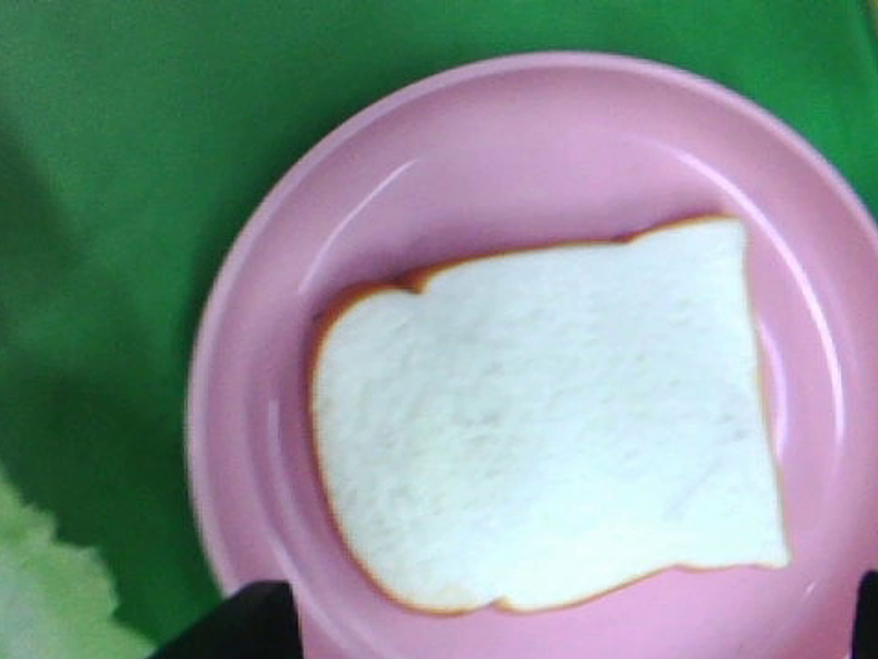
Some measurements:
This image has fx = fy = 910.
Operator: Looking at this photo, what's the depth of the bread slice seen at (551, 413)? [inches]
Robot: Approx. 10 in
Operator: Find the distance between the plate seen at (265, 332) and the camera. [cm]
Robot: Approx. 23 cm
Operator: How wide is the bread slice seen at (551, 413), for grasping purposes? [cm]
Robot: Approx. 12 cm
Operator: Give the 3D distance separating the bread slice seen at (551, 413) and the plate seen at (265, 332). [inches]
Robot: Approx. 3 in
